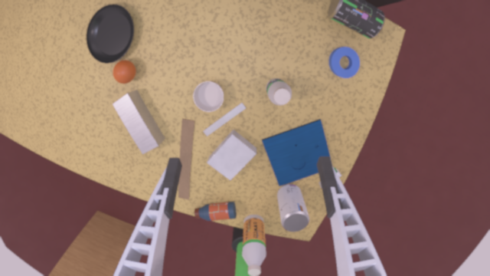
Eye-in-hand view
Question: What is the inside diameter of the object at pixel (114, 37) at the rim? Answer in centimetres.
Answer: 14

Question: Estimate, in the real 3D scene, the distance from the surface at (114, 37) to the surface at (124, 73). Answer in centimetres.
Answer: 12

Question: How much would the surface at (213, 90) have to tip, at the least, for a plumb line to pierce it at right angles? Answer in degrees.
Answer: 0

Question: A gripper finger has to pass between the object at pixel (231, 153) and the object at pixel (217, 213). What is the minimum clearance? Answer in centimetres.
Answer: 8

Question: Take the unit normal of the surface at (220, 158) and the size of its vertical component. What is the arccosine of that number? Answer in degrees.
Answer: 0

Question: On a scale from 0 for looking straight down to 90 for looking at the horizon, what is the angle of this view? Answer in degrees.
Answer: 21

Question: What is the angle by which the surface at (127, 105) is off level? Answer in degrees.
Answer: 0

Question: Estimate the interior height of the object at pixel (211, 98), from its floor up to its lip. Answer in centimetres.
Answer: 3

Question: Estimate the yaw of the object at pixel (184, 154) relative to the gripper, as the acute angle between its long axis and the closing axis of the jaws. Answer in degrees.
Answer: 80

